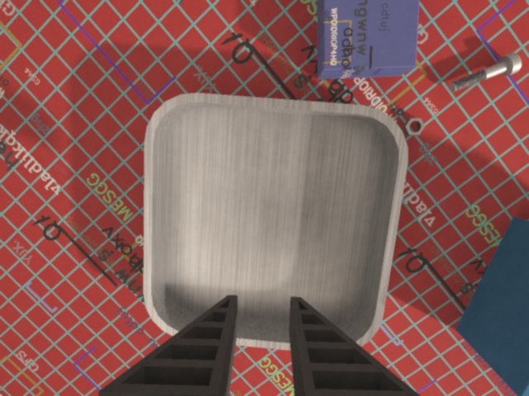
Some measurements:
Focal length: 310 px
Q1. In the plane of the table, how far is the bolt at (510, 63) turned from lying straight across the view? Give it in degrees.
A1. 22

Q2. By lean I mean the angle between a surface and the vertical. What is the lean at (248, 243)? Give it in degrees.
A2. 90

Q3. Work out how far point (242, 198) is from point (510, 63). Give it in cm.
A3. 17

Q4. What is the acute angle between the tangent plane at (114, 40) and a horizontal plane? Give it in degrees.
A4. 0

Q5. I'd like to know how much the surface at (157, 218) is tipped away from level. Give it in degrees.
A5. 90

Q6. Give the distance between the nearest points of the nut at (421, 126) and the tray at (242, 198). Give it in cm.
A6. 1

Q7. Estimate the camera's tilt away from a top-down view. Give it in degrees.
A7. 11

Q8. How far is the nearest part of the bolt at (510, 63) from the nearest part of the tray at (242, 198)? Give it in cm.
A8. 4

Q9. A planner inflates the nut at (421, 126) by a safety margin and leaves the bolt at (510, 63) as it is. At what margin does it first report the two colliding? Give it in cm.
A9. 2

